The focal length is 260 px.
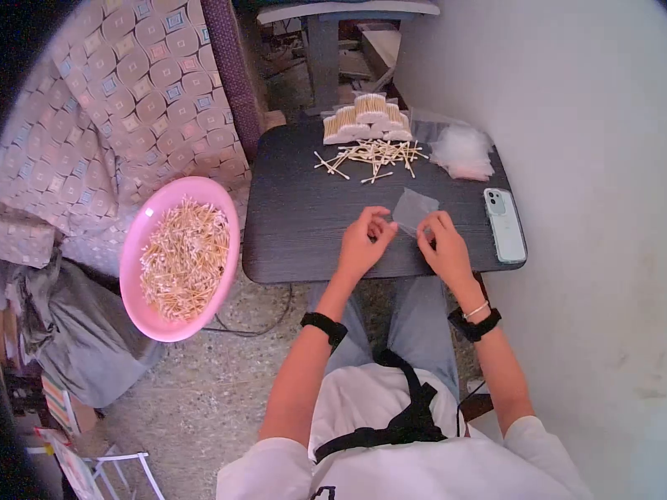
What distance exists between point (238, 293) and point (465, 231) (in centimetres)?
83.7

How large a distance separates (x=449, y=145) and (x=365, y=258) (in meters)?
0.354

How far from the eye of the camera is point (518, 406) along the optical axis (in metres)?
0.258

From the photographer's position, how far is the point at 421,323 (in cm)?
55.7

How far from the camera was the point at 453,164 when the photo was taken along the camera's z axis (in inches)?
19.29

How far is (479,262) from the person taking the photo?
420 millimetres

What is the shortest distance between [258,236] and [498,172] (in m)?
0.544

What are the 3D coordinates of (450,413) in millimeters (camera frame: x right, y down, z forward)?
(202, 295, 354)

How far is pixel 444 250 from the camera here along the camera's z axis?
37.5 cm

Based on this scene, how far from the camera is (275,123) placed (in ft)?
2.040

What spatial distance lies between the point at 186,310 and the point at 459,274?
51.8cm

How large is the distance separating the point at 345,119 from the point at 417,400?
1.817ft

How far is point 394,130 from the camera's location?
50.1 centimetres

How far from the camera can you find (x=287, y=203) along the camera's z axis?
50.5 centimetres

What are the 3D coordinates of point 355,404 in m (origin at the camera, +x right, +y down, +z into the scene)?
(0.030, 0.261, 0.377)

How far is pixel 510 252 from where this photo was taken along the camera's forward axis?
1.384 ft

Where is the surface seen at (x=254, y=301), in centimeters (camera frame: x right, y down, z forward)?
(-30.7, 19.3, 94.0)

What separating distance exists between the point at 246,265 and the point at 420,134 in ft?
1.553
